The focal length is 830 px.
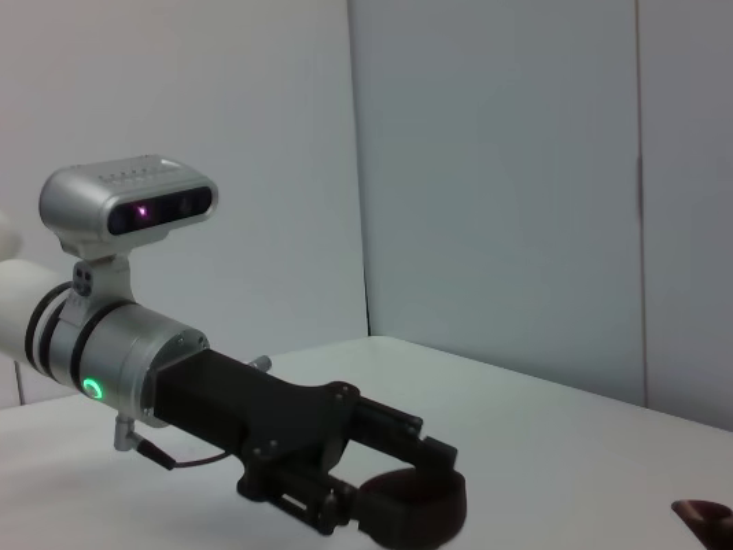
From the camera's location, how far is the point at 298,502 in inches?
14.47

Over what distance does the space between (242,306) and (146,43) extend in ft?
0.97

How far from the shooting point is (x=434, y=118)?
0.88 metres

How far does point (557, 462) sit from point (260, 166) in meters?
0.50

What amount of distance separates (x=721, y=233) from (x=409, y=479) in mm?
363

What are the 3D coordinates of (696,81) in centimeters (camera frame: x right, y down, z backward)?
(24.2, -14.2, -62.6)

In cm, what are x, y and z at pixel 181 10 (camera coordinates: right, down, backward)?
(-19.1, -27.3, -86.7)

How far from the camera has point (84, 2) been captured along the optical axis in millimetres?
816

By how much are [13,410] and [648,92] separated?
0.64 metres

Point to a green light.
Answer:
(88, 387)

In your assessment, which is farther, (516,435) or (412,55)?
(412,55)

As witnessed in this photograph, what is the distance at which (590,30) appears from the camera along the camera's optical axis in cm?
70.2

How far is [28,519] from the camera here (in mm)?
543

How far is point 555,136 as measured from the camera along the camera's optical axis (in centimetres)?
75.0

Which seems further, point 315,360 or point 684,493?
point 315,360

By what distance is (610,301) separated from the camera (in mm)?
728

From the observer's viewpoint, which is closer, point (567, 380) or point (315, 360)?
point (567, 380)

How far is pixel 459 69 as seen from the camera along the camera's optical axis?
33.02 inches

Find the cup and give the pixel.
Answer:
(412,504)
